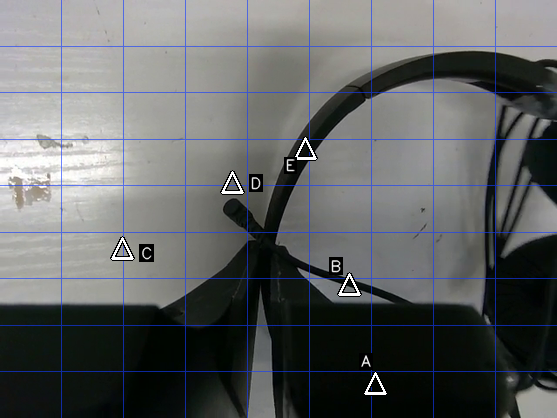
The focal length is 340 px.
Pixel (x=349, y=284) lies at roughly 17.0cm from the camera.
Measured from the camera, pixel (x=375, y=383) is 3.0cm away.
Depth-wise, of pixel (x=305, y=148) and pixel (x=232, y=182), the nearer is pixel (x=305, y=148).
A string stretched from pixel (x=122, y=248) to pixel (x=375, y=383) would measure 12.3cm.
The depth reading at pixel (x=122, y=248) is 13.2cm.
